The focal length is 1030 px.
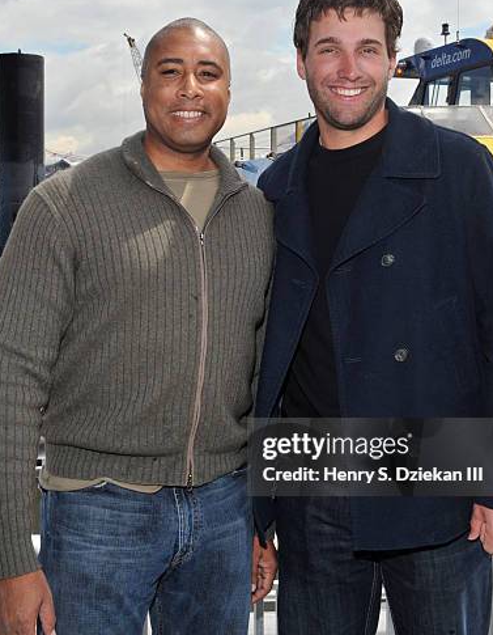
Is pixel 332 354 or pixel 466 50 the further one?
pixel 466 50

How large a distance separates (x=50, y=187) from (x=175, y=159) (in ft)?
1.20

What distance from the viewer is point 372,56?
9.22 ft

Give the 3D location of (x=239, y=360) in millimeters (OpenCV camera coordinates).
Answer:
(-17, 113, 2695)

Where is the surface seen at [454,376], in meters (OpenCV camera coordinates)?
(0.54, 0.15, 2.67)

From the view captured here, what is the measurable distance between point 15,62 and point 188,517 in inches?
666

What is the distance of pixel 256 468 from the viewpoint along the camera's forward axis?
9.16ft

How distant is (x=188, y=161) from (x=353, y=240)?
0.49m

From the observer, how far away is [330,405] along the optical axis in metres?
2.74

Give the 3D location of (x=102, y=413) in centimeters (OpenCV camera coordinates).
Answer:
(-36, 24, 258)

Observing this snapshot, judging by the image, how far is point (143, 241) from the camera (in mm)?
2553

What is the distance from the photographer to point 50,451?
2650 millimetres

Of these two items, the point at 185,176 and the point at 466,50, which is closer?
the point at 185,176

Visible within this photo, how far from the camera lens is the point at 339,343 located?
2693 mm

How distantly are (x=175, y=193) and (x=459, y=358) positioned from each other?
86cm

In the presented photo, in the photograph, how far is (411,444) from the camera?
8.96 ft

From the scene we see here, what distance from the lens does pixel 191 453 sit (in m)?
2.62

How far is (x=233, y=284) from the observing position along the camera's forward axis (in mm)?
2671

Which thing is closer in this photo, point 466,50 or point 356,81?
point 356,81

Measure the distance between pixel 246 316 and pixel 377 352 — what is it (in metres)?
0.36

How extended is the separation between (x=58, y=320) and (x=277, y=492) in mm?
796
